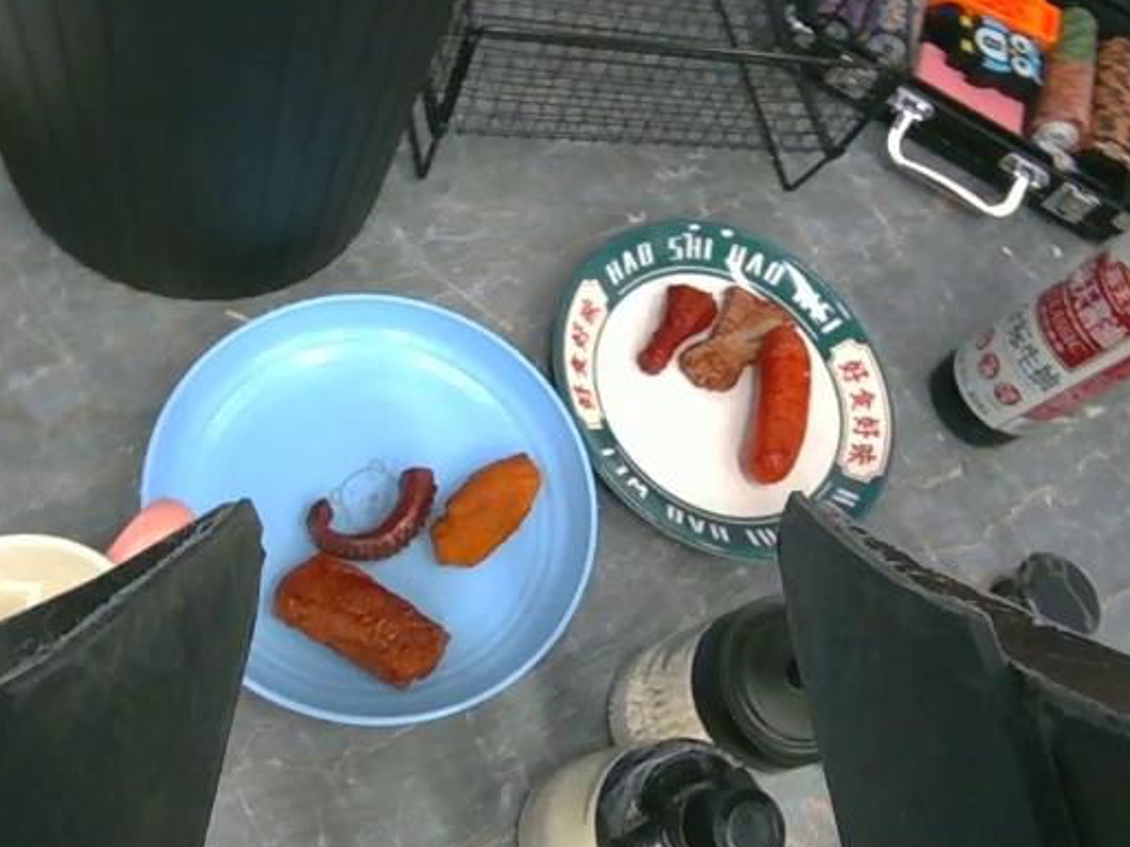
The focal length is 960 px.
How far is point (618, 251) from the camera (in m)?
0.526
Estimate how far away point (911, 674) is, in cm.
9.9
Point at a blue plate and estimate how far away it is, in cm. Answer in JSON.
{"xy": [313, 392], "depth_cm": 44.9}
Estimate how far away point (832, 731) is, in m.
0.124
